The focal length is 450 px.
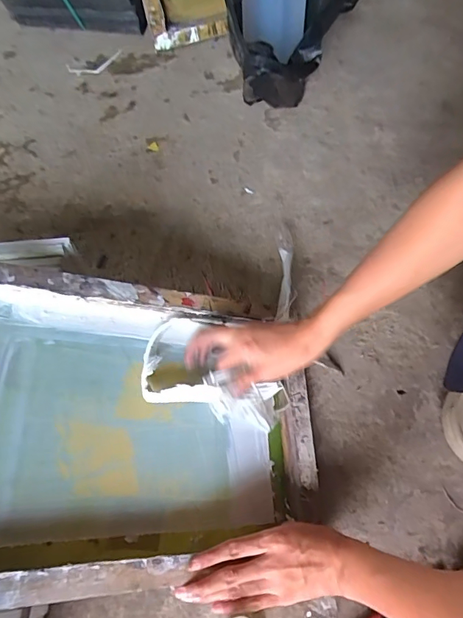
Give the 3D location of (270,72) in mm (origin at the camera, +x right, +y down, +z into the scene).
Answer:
(58, -323, 630)

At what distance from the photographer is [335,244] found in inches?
26.19

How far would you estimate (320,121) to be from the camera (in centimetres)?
80.9

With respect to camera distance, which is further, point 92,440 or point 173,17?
point 173,17

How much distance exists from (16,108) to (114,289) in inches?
22.70

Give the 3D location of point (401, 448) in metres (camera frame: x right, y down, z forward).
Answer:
(0.204, 0.167, 0.516)

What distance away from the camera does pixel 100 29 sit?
3.191ft

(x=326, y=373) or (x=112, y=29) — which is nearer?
(x=326, y=373)

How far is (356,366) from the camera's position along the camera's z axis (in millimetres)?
570

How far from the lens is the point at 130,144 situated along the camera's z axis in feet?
2.657

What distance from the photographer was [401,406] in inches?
21.32

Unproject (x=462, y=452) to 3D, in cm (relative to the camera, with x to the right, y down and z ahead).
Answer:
(26.3, 16.4, 48.8)

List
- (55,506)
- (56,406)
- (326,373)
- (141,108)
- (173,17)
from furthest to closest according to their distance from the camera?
1. (173,17)
2. (141,108)
3. (326,373)
4. (56,406)
5. (55,506)

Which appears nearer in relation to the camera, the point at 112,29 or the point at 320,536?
the point at 320,536

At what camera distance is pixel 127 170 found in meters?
0.783

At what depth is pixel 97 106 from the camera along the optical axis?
0.855 metres

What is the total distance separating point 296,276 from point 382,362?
0.563 ft

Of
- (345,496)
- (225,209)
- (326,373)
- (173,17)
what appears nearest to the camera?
(345,496)

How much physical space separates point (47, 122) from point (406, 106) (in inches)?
25.84

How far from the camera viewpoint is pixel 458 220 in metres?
0.352

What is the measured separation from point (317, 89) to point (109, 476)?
76.7cm

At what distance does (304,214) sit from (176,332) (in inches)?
12.05

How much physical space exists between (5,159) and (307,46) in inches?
21.05
